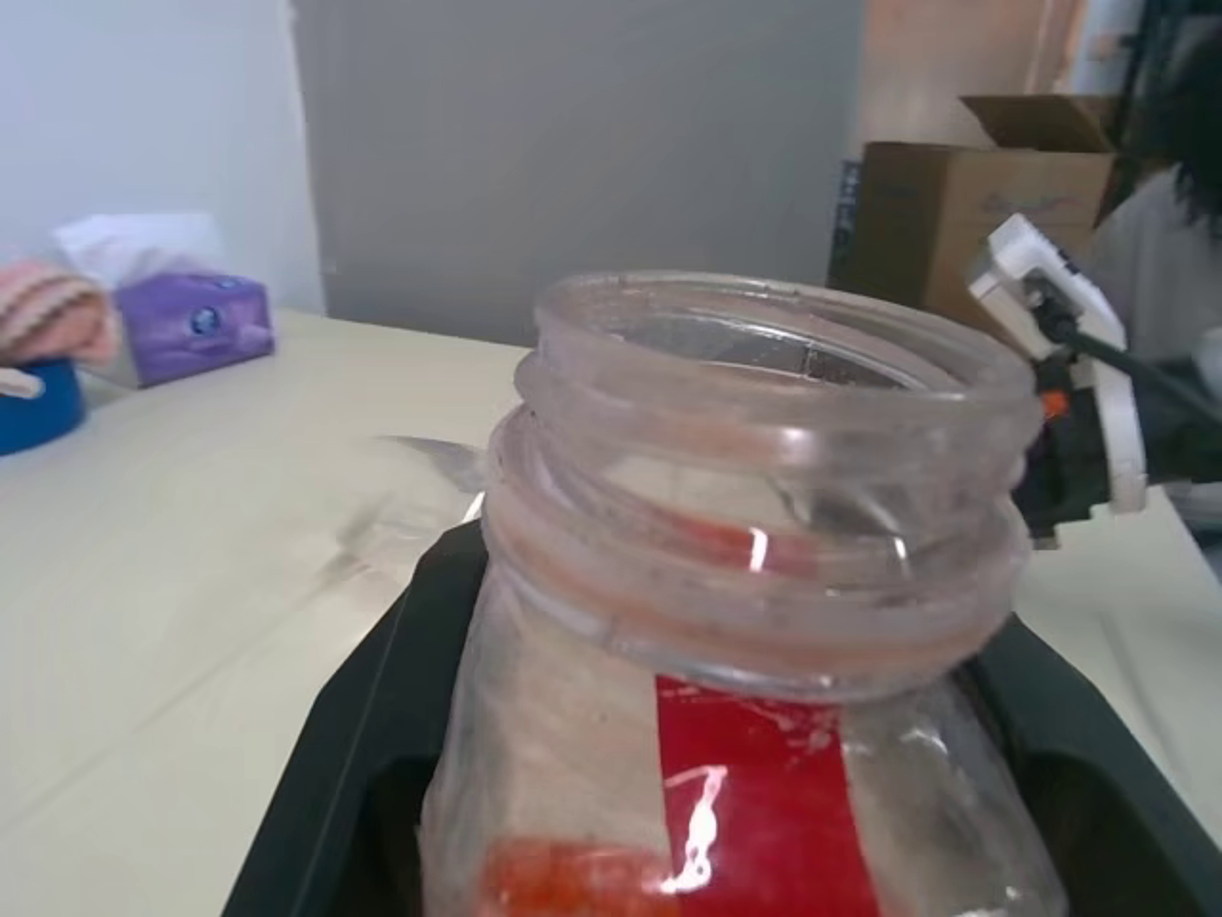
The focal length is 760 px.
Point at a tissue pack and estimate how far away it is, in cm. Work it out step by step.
Position in the image: (188, 323)
Opposite edges: (177, 274), (192, 374)
Apparent size = sqrt((192 - 177)**2 + (374 - 274)**2) = 101 px
Real size ~ 7.8 cm
Distance = focal length * real size / apparent size = 760 * 7.8 / 101 = 58.7 cm
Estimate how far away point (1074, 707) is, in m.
0.067
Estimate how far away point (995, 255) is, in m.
0.247
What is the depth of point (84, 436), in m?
0.470
